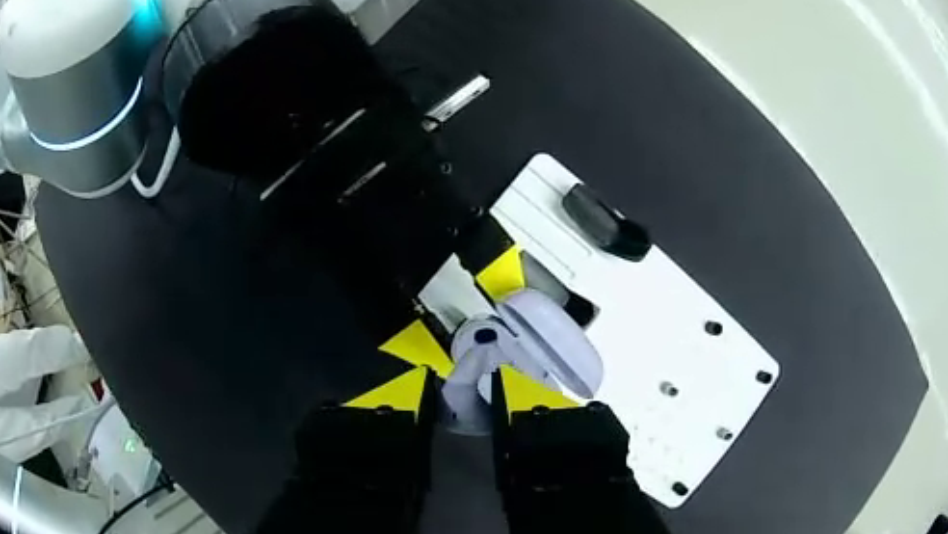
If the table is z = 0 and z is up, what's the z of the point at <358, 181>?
5.6 inches
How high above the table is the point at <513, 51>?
0.0 inches
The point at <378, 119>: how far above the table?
5.9 inches
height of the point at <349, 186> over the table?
5.6 inches
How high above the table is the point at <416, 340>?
5.6 inches
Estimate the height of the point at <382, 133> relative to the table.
5.8 inches
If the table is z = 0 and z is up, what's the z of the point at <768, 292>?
0.0 inches
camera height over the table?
11.6 inches
